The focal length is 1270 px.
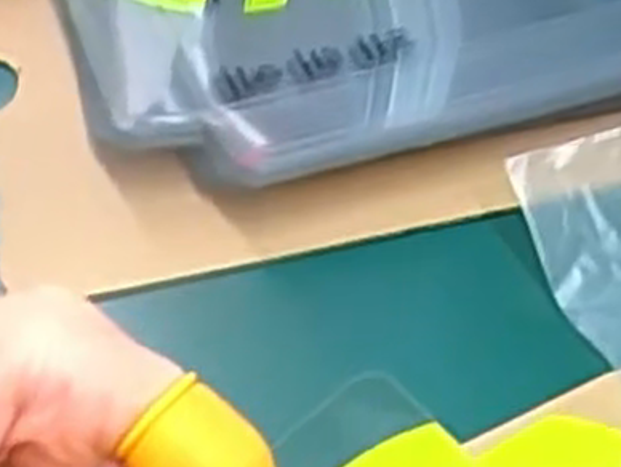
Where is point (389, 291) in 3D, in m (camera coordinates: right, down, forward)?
(0.020, 0.015, 0.329)

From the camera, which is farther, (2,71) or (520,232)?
(2,71)

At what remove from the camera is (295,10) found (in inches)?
14.43

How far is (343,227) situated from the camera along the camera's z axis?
326mm

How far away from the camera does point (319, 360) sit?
333 mm

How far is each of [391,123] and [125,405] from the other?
0.14 m

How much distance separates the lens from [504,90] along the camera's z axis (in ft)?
1.09

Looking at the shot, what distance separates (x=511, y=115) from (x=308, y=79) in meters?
0.06

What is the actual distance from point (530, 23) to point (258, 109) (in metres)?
0.08

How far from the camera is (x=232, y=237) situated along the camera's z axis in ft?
1.08

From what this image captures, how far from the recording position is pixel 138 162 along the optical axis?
34.6 centimetres

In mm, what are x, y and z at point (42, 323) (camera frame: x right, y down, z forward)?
(-46, 15, 220)

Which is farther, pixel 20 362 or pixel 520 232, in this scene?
pixel 520 232

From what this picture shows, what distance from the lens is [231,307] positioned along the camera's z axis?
1.072 feet

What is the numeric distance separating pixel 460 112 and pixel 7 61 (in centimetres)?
15.2

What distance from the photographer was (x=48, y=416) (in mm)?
216

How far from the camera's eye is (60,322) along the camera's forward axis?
0.725ft

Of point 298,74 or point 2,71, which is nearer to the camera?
point 298,74

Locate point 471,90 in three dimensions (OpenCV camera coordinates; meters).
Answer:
(0.042, -0.038, 0.332)

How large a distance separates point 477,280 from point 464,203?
0.066 feet

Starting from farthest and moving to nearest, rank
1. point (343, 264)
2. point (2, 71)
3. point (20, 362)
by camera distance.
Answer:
point (2, 71)
point (343, 264)
point (20, 362)

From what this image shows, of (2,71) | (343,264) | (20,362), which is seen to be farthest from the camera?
(2,71)

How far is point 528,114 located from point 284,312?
0.08 metres
